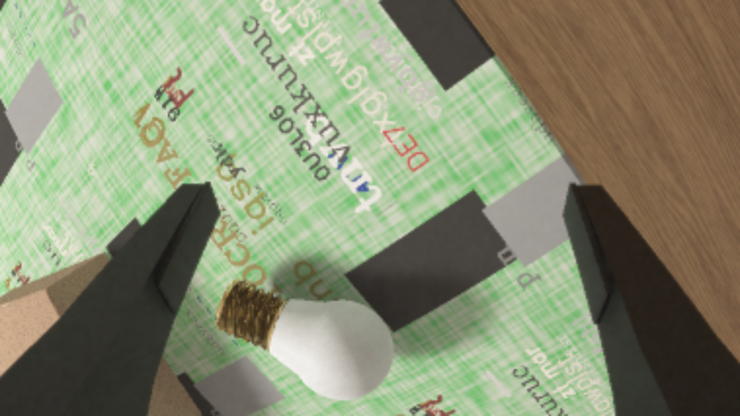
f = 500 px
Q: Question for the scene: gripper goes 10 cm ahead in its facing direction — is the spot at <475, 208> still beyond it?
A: no
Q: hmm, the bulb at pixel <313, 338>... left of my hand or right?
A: Going by the photo, left.
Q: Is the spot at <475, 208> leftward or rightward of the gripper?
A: My answer: right.
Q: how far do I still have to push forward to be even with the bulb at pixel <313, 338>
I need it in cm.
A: That'd be 2.0 cm.
